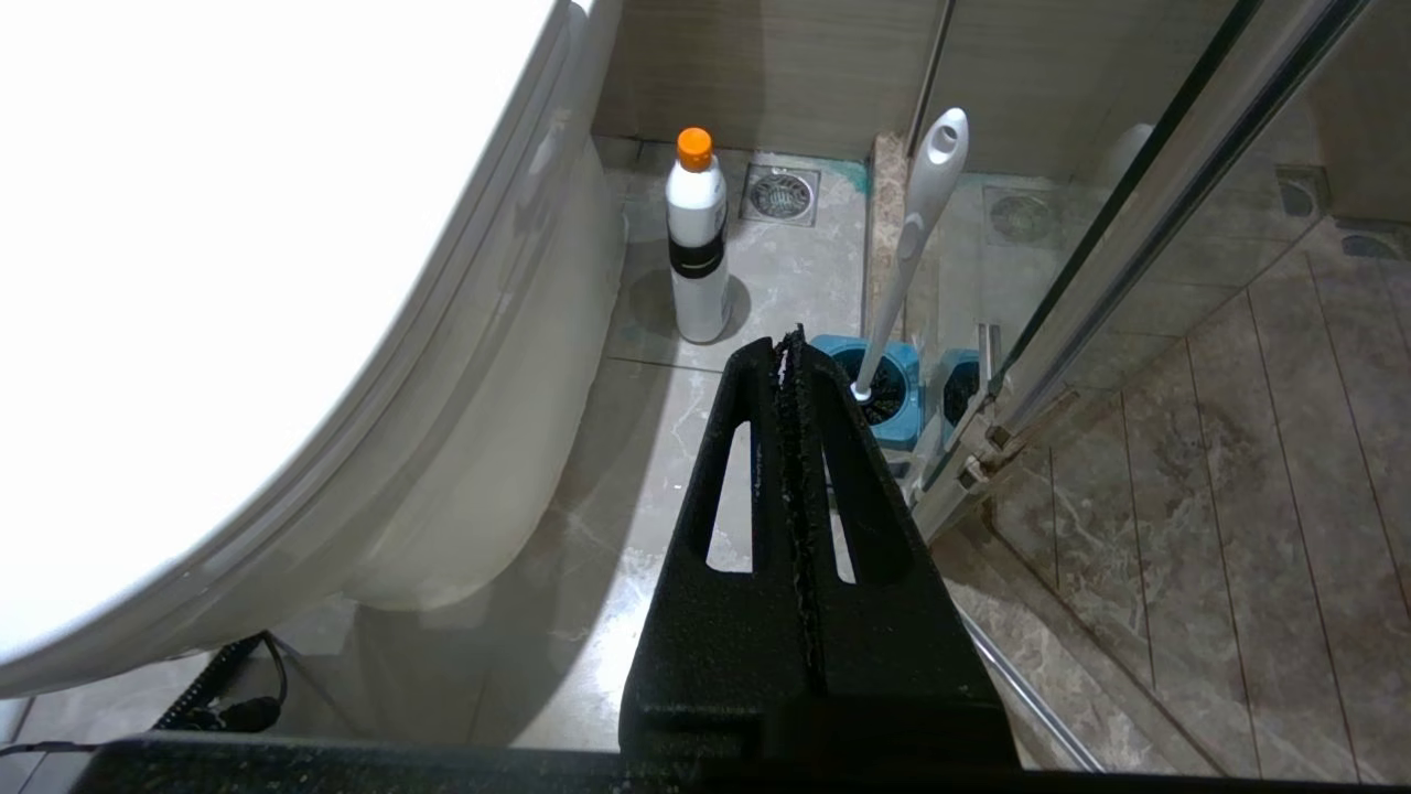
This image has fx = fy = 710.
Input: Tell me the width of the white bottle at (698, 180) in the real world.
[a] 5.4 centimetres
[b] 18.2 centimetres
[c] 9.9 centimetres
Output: a
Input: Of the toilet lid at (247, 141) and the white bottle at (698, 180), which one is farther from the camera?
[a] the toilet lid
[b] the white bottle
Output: b
